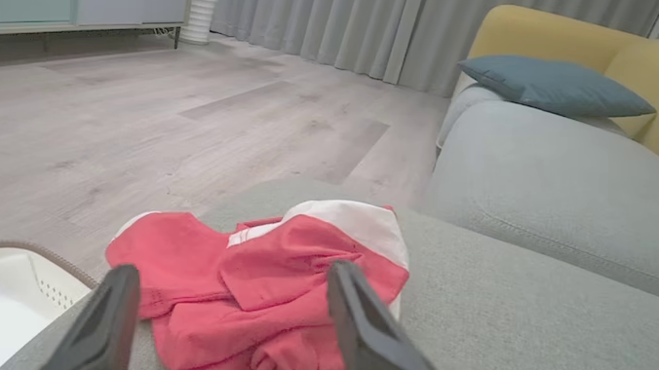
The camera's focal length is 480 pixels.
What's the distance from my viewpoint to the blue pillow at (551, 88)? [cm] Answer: 174.0 centimeters.
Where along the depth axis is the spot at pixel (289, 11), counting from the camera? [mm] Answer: 3947 millimeters from the camera.
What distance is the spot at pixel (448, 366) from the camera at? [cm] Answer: Looks like 31.6 centimeters.
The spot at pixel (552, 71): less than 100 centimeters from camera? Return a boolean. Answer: False
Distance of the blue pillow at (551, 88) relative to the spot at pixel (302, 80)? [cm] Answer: Looks like 164.8 centimeters.
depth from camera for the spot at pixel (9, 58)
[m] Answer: Roughly 1.969 meters from the viewpoint.
